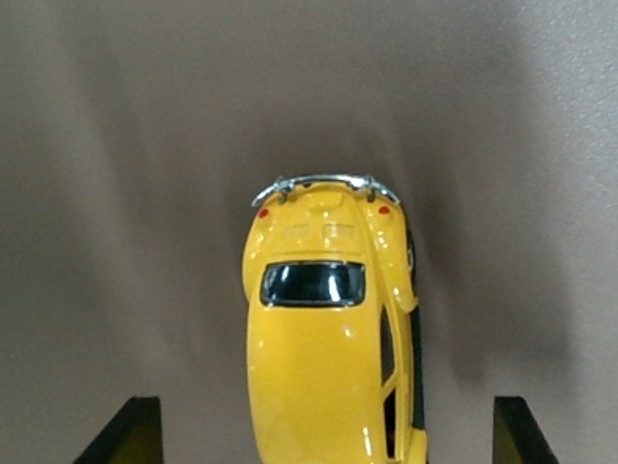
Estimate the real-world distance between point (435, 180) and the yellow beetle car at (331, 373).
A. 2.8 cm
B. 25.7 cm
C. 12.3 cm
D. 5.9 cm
D.

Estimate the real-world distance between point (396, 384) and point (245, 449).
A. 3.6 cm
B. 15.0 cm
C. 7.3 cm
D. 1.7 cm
C.

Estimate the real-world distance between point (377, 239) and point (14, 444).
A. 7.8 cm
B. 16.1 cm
B.

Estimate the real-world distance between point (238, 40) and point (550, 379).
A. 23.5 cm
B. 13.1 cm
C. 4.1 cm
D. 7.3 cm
B.

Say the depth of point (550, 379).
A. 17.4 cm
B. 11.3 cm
A.

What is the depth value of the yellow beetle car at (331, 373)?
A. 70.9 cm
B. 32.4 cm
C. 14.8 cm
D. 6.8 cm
C.

